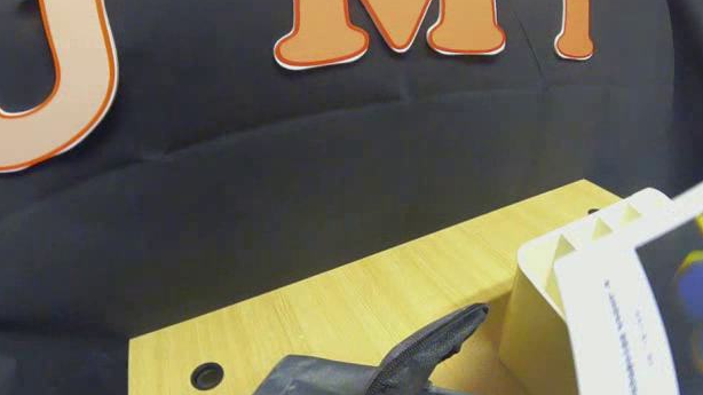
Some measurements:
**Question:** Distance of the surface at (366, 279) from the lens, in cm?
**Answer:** 61.5 centimeters.

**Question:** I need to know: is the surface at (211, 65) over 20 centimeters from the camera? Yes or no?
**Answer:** Yes.

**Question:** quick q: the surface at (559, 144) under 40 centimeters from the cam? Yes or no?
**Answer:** No.

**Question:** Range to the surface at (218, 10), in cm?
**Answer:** 33.7 centimeters.

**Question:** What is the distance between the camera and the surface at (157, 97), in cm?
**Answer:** 36.0 centimeters.

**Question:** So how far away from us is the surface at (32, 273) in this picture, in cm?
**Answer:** 37.3 centimeters.

